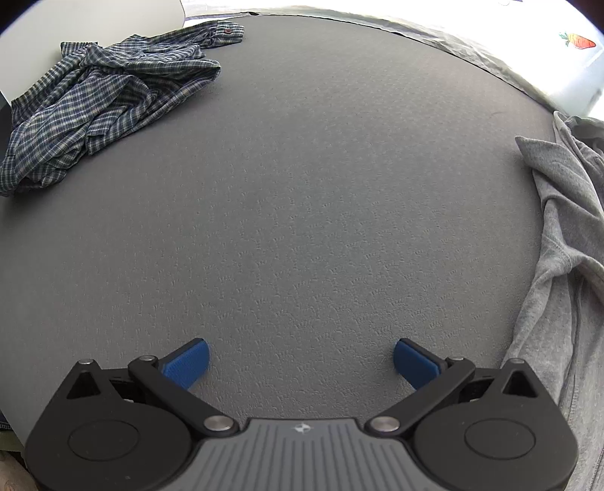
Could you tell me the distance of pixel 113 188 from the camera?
0.20m

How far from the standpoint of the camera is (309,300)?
0.16 metres

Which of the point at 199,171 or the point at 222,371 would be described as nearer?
the point at 222,371

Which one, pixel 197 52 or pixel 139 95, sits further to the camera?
pixel 197 52

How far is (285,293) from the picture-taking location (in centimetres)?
16.3

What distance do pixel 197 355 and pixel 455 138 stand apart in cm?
27.6

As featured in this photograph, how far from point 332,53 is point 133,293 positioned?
0.36 metres

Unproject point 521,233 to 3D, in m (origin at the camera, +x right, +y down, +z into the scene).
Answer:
(0.180, -0.035, 0.178)

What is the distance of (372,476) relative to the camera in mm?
44

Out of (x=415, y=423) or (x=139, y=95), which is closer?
(x=415, y=423)

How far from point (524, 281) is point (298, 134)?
0.22 meters

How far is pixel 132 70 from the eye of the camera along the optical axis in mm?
205

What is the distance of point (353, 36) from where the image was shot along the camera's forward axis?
0.32 metres

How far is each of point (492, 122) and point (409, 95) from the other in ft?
0.35

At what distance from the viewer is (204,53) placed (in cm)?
30.3

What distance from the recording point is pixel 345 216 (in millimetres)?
183

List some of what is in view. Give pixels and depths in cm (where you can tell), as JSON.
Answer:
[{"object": "grey hoodie", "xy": [566, 242]}, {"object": "crumpled blue plaid shirt", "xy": [102, 102], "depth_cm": 20.5}, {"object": "dark grey table", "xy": [302, 196], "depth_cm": 18.9}]

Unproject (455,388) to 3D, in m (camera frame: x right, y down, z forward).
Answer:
(0.048, 0.035, 0.073)
